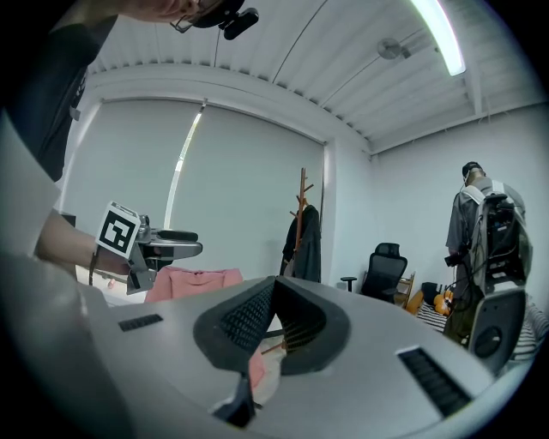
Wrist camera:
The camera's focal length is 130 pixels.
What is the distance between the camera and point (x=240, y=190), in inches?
Roughly 54.2 inches
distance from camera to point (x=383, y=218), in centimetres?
Roughly 190.7 centimetres
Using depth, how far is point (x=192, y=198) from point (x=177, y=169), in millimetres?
Roughly 371 millimetres
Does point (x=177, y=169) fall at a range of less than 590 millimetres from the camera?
No
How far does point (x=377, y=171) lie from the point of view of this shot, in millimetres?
Roughly 2040 millimetres
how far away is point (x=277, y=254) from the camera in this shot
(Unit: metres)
Roughly 1.490 metres
